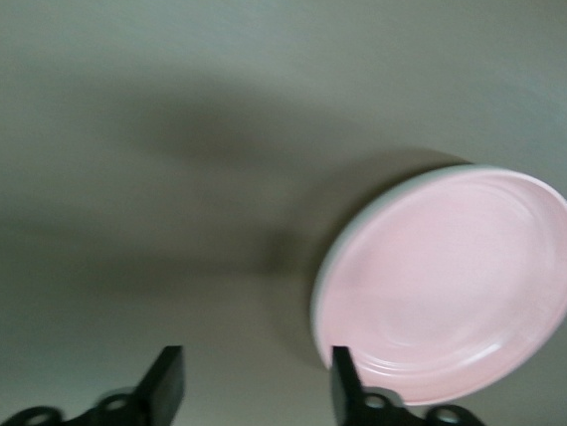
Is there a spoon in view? No, there is no spoon in view.
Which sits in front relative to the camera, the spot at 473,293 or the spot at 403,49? The spot at 403,49
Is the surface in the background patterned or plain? It is a plain grayish surface with only soft shadows on it.
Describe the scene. A round pink plate with a pale rim rests on a plain grayish surface. Two black gripper fingers reach in from the bottom edge, and soft shadows fall across the surface to the left of the plate.
